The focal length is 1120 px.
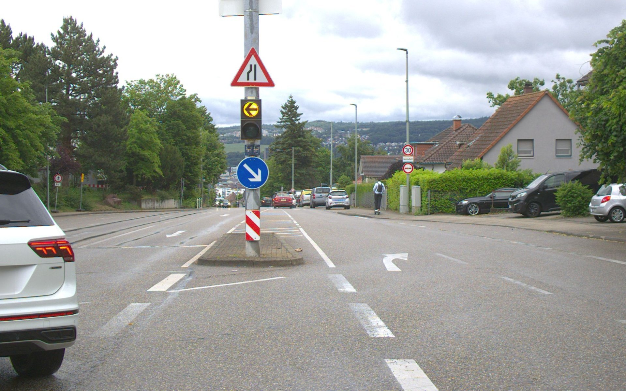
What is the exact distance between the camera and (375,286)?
53.7ft

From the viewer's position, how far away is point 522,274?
1849 centimetres

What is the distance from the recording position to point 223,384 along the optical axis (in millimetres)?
8276

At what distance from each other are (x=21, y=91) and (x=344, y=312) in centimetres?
5832

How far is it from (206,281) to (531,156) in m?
50.6

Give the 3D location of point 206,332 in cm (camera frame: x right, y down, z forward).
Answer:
(-104, 140, 1116)

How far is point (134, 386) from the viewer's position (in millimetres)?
8149

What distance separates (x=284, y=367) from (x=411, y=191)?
52.6 m

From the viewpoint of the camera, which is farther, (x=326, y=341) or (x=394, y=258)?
(x=394, y=258)

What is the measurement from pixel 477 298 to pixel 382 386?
6.54 metres

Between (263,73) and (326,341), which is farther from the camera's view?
(263,73)

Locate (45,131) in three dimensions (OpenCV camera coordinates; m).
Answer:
(-16.28, -3.65, 68.45)

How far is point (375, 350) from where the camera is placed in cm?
985

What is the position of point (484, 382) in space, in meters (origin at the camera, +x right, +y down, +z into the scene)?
(1.31, 1.43, 8.43)

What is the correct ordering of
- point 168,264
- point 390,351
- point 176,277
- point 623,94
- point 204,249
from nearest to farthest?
1. point 390,351
2. point 176,277
3. point 168,264
4. point 204,249
5. point 623,94

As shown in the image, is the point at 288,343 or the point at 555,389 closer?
the point at 555,389

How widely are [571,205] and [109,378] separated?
131 feet

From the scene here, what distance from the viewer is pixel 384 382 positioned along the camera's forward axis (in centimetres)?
841

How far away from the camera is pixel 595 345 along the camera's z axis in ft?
34.4

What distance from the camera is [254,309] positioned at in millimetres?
13147

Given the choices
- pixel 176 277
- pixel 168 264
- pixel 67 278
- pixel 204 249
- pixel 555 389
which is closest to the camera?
pixel 67 278

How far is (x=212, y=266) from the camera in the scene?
66.4 ft

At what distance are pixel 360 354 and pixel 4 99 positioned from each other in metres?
59.4
